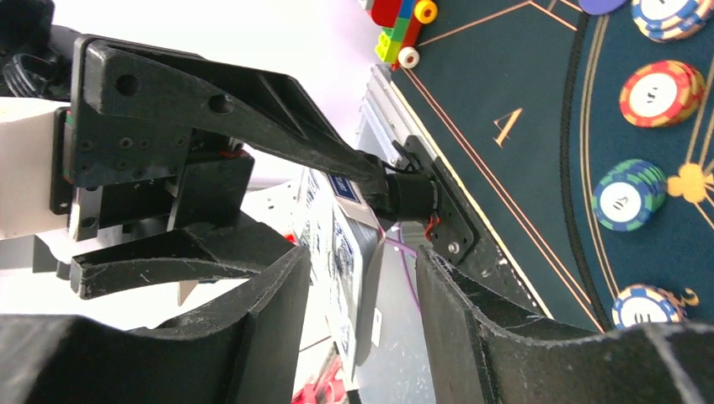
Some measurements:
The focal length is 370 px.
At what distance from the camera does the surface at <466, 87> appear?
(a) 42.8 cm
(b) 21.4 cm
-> (a) 42.8 cm
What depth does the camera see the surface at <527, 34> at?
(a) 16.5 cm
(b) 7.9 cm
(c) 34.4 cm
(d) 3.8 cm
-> (c) 34.4 cm
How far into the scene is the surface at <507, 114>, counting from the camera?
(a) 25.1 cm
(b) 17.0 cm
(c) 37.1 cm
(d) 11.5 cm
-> (c) 37.1 cm
